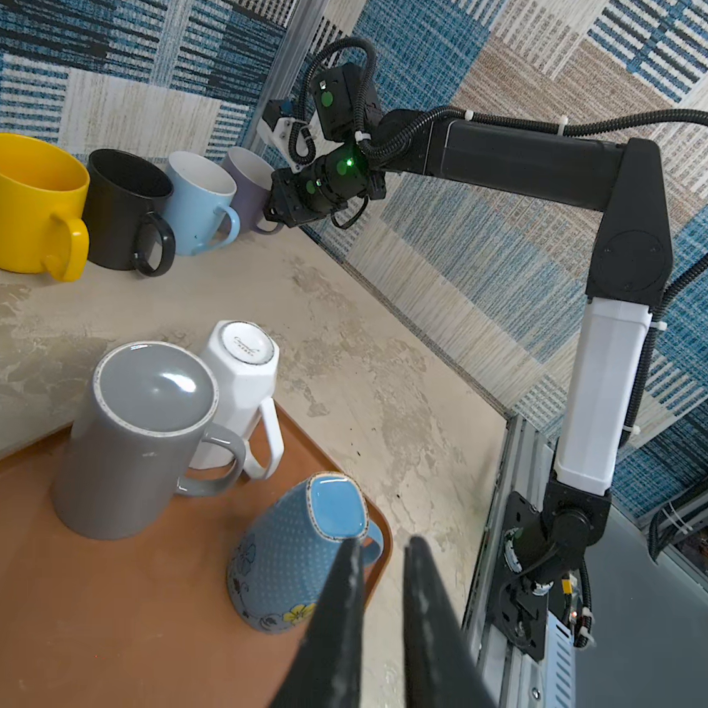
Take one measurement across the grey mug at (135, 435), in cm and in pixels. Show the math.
Actual size ≈ 11.4 cm
Edge pixels: (57, 473), (218, 396)
Size in the image = √((218 - 57)² + (473 - 396)²) = 178 px
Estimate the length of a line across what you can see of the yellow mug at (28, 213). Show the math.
Actual size ≈ 12.0 cm
Edge pixels: (22, 272), (37, 139)
Size in the image = √((37 - 22)² + (272 - 139)²) = 134 px
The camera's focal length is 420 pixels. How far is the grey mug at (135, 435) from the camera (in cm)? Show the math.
Depth = focal length × actual size / size in the image = 420 × 11.4 / 178 = 26.9 cm
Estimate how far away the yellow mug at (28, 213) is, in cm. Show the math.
Depth = focal length × actual size / size in the image = 420 × 12.0 / 134 = 37.6 cm
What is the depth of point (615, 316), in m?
0.383
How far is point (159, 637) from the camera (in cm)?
28.0
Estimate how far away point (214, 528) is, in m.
0.348
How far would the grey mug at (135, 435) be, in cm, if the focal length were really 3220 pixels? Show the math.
Depth = focal length × actual size / size in the image = 3220 × 11.4 / 178 = 206.2 cm
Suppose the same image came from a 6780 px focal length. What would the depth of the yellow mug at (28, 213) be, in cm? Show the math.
Depth = focal length × actual size / size in the image = 6780 × 12.0 / 134 = 607.2 cm
